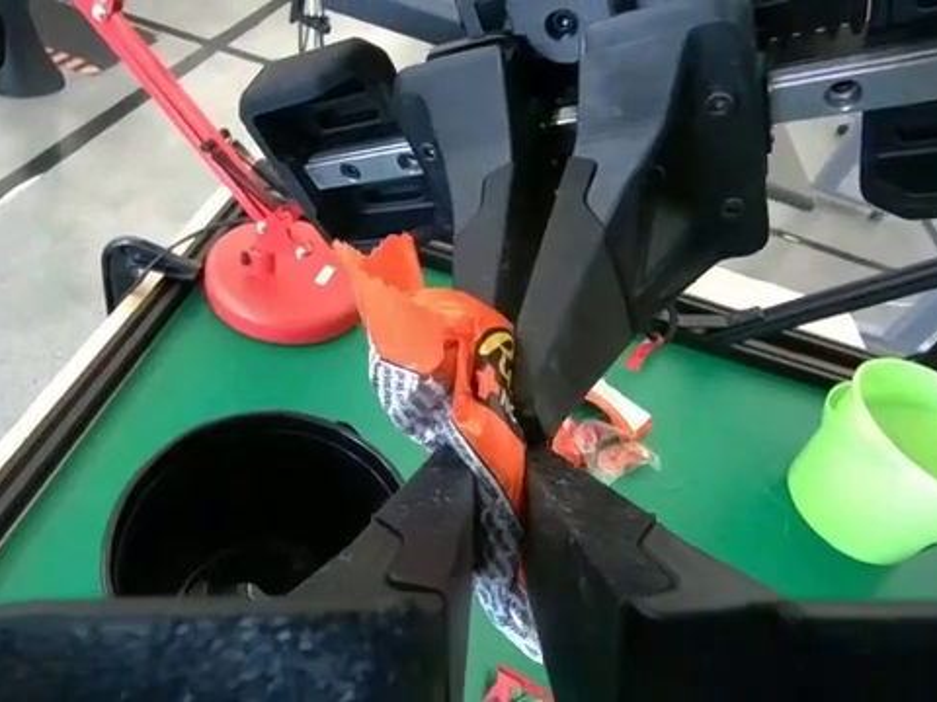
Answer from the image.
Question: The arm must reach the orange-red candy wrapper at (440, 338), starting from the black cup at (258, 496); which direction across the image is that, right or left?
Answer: Right.

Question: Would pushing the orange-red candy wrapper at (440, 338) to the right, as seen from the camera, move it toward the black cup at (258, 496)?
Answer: No.

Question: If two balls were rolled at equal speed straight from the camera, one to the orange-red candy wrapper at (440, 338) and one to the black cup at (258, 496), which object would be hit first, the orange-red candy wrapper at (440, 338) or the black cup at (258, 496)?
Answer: The orange-red candy wrapper.

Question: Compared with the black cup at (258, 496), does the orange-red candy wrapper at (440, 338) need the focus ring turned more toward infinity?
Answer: No.

